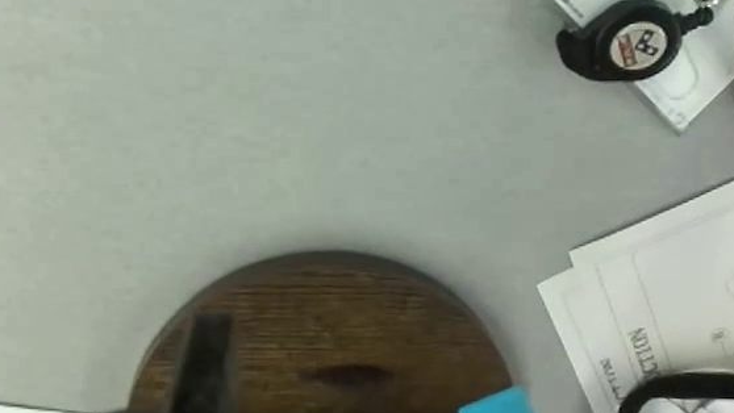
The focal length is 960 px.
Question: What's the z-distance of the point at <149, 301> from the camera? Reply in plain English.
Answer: I'd estimate 391mm.

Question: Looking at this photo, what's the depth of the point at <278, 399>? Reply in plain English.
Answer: Somewhere near 399mm.

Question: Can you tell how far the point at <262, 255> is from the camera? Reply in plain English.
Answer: Estimated at 390mm.

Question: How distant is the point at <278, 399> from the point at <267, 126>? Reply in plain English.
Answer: It comes to 115mm.

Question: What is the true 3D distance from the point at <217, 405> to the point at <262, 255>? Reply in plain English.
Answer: My estimate is 263mm.

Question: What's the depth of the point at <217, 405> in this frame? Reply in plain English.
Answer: Roughly 128mm from the viewpoint.

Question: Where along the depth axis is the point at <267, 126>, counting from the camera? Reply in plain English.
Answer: The point at <267, 126> sits about 371mm away.

